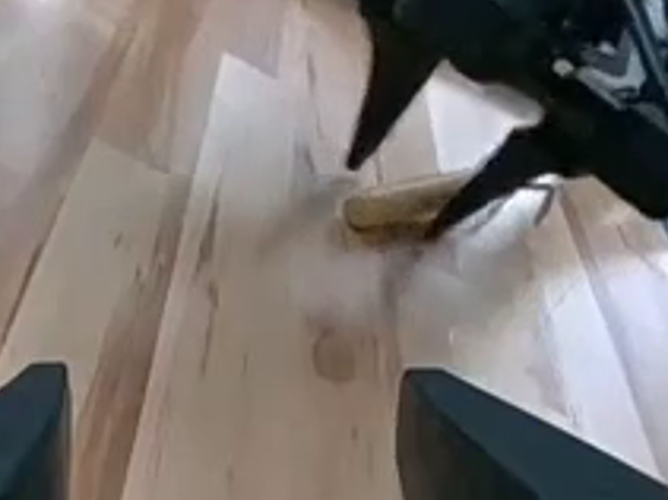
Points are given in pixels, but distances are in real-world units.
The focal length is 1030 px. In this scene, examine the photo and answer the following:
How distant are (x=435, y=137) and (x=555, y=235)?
85 mm

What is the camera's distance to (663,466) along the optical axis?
0.455m

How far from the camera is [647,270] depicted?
629 millimetres

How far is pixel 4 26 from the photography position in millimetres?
415

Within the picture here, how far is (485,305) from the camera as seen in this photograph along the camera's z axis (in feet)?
1.560

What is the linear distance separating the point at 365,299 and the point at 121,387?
0.144 m

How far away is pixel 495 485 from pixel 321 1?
62.8cm

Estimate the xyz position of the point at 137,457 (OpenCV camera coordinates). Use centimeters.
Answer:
(-5.5, 5.8, 28.0)

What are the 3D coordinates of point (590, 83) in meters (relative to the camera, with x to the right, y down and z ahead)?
(0.094, -0.063, 0.413)

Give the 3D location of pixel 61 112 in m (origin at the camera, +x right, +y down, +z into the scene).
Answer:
(-0.107, -0.054, 0.391)

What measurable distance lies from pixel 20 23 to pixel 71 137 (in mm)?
77

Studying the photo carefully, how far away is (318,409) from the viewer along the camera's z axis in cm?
34.6

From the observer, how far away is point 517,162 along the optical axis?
0.444 m

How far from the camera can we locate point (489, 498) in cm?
8.6

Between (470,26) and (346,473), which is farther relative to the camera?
(470,26)

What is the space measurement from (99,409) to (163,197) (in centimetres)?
12.3

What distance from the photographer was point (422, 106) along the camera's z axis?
0.634 m

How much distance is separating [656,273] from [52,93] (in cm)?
38.4

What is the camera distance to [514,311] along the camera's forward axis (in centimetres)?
49.0
